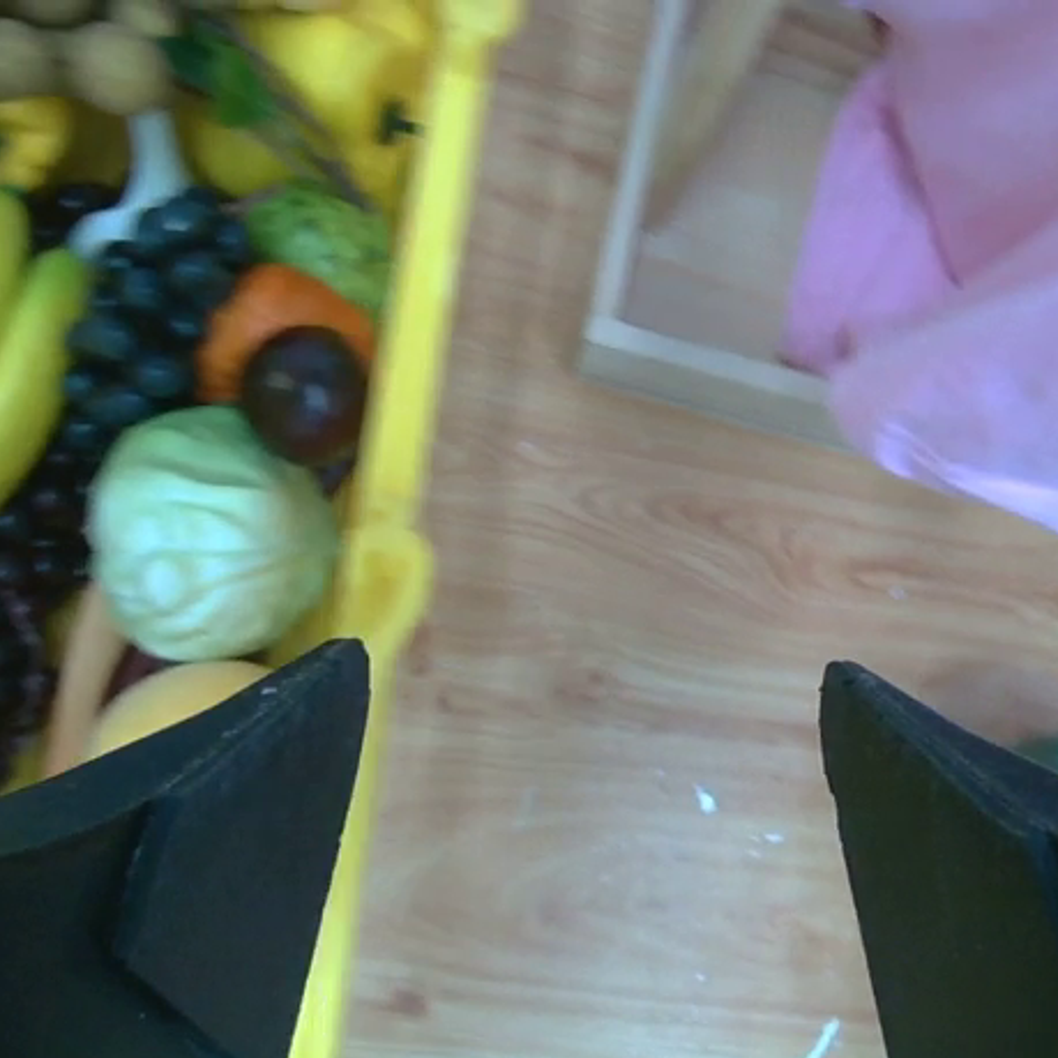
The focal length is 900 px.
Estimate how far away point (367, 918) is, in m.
0.425
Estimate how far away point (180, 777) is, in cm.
8.9
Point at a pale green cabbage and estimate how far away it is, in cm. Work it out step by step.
Pixel: (215, 542)
Edge pixels: (150, 419), (264, 646)
Apparent size = sqrt((264 - 150)**2 + (646 - 419)**2) = 254 px
True size ~ 9.4 cm
Distance from the camera = focal length * true size / apparent size = 900 * 9.4 / 254 = 33.3 cm
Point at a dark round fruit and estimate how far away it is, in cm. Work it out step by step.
Pixel: (300, 397)
Edge pixels: (303, 328), (303, 464)
Apparent size = 464 - 328 = 136 px
True size ~ 4.9 cm
Distance from the camera = focal length * true size / apparent size = 900 * 4.9 / 136 = 32.4 cm
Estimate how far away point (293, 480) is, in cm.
34.5
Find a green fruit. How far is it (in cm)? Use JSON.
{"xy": [307, 229], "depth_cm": 38.6}
